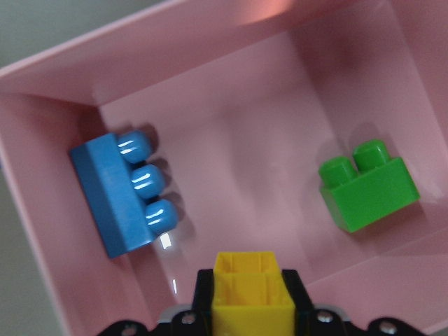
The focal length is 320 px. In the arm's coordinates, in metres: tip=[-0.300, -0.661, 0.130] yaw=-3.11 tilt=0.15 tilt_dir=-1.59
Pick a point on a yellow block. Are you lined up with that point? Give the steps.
Yellow block: pixel (246, 287)
Spot straight below the gripper: (240, 239)
Offset right in the picture ≈ -0.004 m
Offset up in the picture ≈ 0.008 m (measured parallel to the ground, though from here the point appears below the landing spot)
Picture right, in the arm's axes = (cos(yaw), sin(yaw)) = (cos(-3.11), sin(-3.11)) = (-1.000, -0.032)
Picture up, in the arm's axes = (-sin(yaw), cos(yaw)) = (0.032, -1.000)
Move = offset right * picture right + offset up * picture up = -0.004 * (-1.000, -0.032) + 0.008 * (0.032, -1.000) = (0.004, -0.008) m
New position = tip + move = (-0.300, -0.661) + (0.004, -0.008) = (-0.296, -0.669) m
Distance to move = sqrt(0.004^2 + (-0.008)^2) = 0.009 m
Lined up (within 0.02 m)? 0.009 < 0.02, so yes
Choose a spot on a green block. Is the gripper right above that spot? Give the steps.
Green block: pixel (360, 197)
Spot straight below the gripper: (240, 239)
Offset right in the picture ≈ 0.094 m
Offset up in the picture ≈ 0.037 m
Picture right, in the arm's axes = (cos(yaw), sin(yaw)) = (cos(-3.11), sin(-3.11)) = (-1.000, -0.032)
Picture up, in the arm's axes = (-sin(yaw), cos(yaw)) = (0.032, -1.000)
Move = offset right * picture right + offset up * picture up = 0.094 * (-1.000, -0.032) + 0.037 * (0.032, -1.000) = (-0.093, -0.040) m
New position = tip + move = (-0.300, -0.661) + (-0.093, -0.040) = (-0.393, -0.701) m
Distance to move = sqrt((-0.093)^2 + (-0.040)^2) = 0.101 m
Lined up (within 0.02 m)? 0.101 >= 0.02, so no
